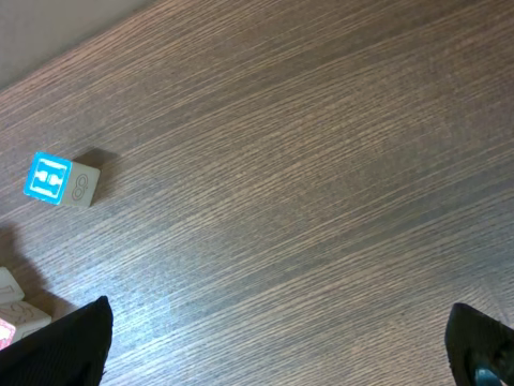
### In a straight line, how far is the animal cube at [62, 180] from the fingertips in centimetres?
I'd put it at 20.1 cm.

